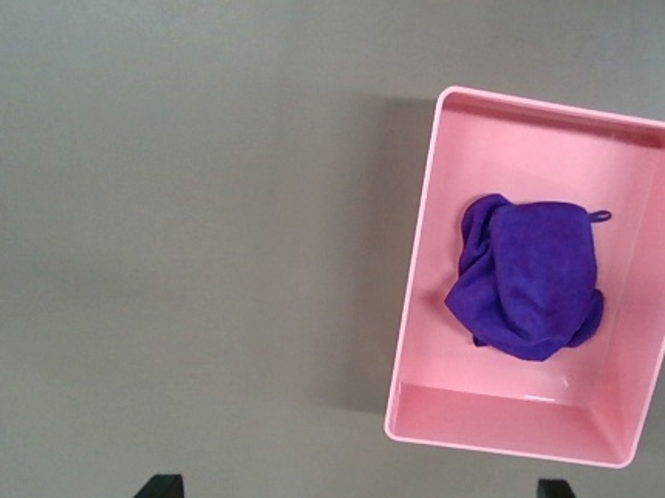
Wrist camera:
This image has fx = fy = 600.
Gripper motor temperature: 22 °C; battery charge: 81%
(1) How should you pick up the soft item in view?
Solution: Pinch a raised fold of the fabric from above and lift it slowly so it doesn't snag on anything.
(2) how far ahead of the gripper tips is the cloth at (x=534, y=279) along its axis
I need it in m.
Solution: Something like 0.421 meters.
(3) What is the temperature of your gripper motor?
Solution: 22 °C
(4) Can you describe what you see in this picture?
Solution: A crumpled purple cloth with a small loop lies inside a pink rectangular bin on a plain grey surface, with two dark gripper tips at the bottom edge.
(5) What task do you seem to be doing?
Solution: I seem to be putting a purple cloth into a pink bin or taking it out.
